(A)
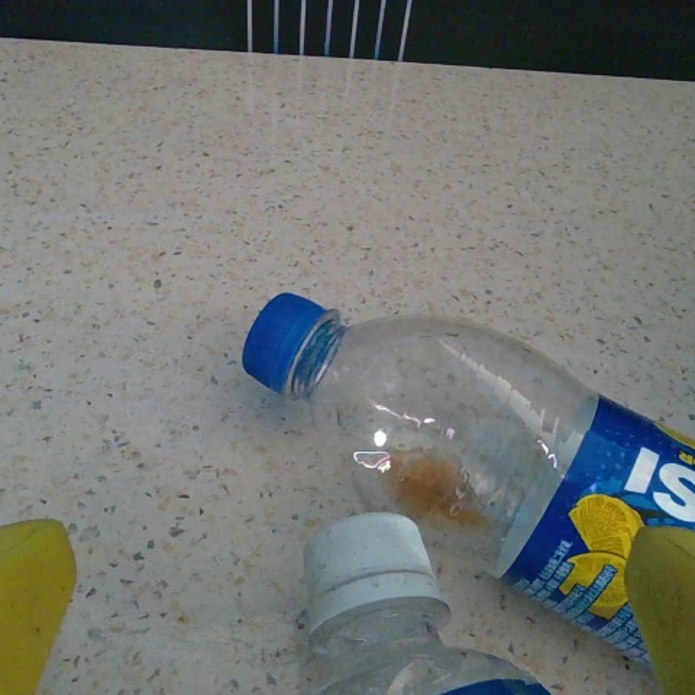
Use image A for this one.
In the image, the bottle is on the right.
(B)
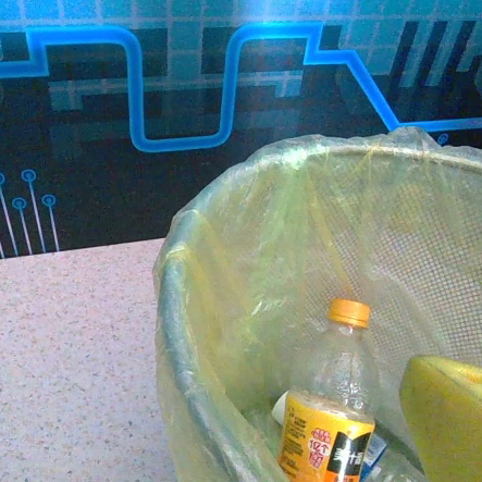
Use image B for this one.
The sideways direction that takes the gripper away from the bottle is left.
